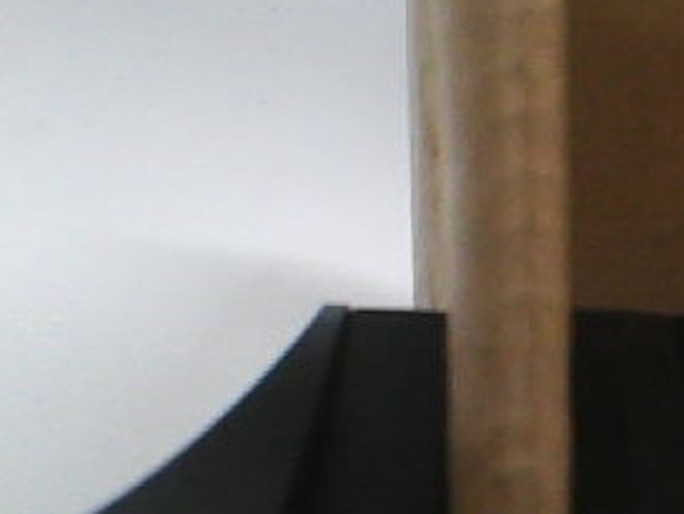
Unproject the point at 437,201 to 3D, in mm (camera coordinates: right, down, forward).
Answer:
(7, -4, 89)

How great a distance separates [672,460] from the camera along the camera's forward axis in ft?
0.290

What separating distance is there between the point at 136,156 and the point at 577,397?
33.2cm

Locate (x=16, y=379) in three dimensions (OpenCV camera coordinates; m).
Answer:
(-0.096, 0.036, 0.393)

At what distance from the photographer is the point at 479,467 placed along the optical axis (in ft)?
0.283

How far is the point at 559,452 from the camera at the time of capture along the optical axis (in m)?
0.085

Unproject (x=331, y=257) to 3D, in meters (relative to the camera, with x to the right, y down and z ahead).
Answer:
(-0.003, 0.000, 0.402)

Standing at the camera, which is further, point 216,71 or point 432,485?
point 216,71

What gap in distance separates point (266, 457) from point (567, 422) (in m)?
0.021

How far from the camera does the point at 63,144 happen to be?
414 millimetres

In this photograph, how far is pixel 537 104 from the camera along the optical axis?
0.080m

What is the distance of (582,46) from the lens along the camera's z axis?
12.61 inches

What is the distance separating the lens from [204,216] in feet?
1.338

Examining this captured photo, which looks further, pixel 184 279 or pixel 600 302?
pixel 184 279

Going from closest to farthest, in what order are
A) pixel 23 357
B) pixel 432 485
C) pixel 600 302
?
pixel 432 485
pixel 600 302
pixel 23 357

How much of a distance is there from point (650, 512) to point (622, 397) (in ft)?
0.043

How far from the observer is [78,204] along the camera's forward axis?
409mm

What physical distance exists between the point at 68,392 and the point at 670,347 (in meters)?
0.312

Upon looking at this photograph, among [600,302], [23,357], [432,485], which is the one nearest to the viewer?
[432,485]

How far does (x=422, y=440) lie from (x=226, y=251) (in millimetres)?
316

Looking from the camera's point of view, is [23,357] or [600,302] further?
[23,357]

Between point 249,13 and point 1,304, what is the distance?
0.407ft

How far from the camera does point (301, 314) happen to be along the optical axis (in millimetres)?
396
